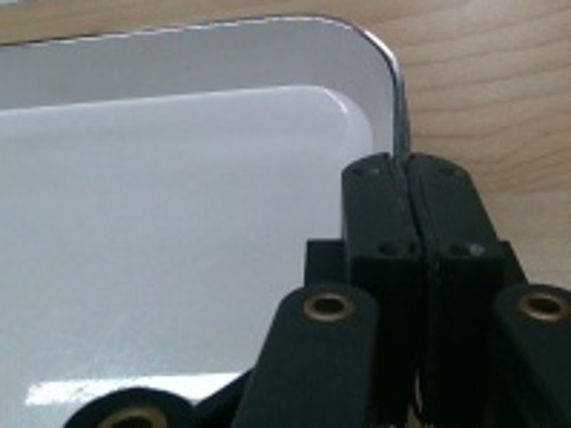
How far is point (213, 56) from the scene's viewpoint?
180 millimetres

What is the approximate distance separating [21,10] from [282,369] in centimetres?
23.0

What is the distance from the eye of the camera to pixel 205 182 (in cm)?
17.2

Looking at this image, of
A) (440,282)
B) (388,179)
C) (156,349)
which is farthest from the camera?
(156,349)

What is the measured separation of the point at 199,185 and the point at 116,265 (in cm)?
2.9

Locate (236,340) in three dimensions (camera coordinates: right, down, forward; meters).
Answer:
(-0.010, 0.026, 0.134)

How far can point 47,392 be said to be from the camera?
14.0 centimetres

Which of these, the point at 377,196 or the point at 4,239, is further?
the point at 4,239

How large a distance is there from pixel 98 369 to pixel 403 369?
0.268 ft

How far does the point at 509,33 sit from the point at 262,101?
76 millimetres

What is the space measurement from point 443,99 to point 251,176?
0.186ft

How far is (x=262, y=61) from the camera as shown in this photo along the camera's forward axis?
0.178m

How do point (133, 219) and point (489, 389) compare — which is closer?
point (489, 389)

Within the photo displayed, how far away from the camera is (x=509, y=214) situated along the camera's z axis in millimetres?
144

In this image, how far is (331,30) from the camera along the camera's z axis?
16.5 centimetres

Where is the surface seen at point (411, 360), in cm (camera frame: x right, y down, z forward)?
(1.6, 1.9, 8.0)

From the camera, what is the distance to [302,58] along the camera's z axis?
174mm

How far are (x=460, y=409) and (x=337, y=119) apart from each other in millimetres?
107

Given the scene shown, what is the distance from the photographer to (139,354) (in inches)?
5.49

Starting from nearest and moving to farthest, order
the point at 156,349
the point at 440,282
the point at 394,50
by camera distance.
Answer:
the point at 440,282
the point at 156,349
the point at 394,50

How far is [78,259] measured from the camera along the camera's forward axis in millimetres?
170

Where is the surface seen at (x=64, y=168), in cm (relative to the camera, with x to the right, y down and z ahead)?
(-6.4, -1.4, 18.9)

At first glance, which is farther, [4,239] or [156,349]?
[4,239]
